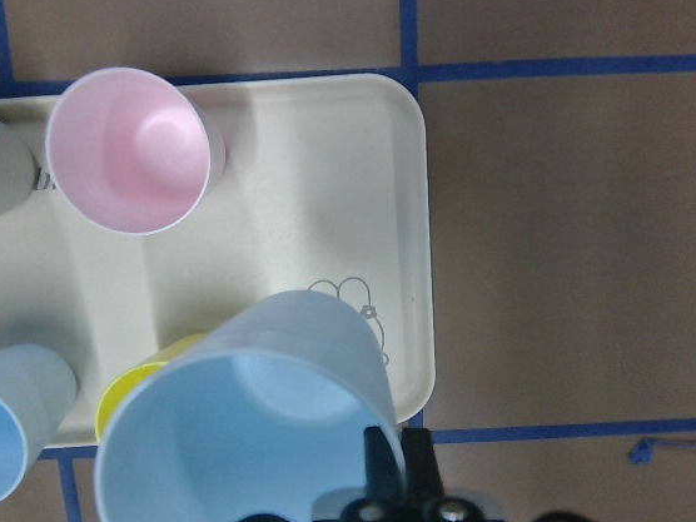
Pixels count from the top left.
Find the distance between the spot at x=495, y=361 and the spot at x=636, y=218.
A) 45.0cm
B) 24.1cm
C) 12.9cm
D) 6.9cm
C
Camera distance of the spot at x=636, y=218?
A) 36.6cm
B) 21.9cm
A
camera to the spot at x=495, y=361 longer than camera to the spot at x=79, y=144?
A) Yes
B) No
A
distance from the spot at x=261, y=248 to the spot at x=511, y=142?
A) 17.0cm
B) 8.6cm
A
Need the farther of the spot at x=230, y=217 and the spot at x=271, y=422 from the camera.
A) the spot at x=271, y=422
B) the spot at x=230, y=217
B
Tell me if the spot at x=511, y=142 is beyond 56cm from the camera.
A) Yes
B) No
B
